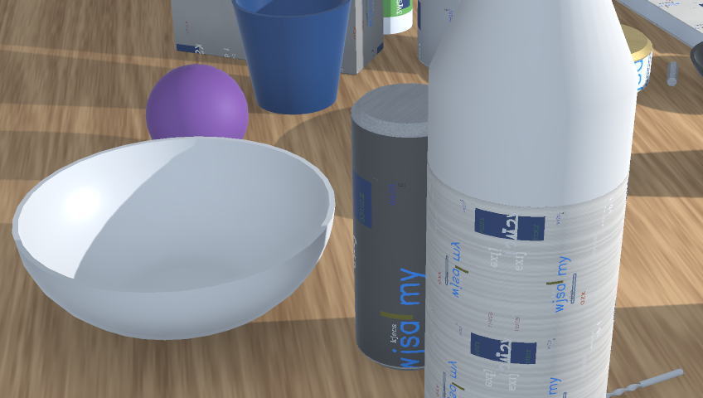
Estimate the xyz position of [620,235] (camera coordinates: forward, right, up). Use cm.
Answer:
(44.8, 10.2, -1.4)

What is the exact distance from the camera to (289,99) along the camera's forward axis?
33.26 inches

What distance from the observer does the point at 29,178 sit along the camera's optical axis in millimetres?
772

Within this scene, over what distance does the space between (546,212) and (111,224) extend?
330mm

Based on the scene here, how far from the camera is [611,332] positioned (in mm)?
470

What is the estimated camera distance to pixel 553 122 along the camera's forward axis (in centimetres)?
40.1

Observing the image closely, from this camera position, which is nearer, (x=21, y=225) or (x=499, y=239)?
(x=499, y=239)

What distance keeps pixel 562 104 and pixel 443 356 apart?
12.3 centimetres

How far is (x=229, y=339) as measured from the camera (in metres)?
0.609

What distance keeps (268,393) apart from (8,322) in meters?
0.155

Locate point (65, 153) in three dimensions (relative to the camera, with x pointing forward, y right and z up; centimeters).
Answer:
(80.4, -19.5, 3.1)

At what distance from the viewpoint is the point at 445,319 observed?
46.0cm

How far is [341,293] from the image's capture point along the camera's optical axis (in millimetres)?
645

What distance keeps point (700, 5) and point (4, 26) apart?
594mm

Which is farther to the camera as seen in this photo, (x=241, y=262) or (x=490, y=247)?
(x=241, y=262)

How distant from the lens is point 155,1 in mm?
1078

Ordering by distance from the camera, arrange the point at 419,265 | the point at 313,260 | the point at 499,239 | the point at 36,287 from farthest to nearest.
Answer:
the point at 36,287
the point at 313,260
the point at 419,265
the point at 499,239
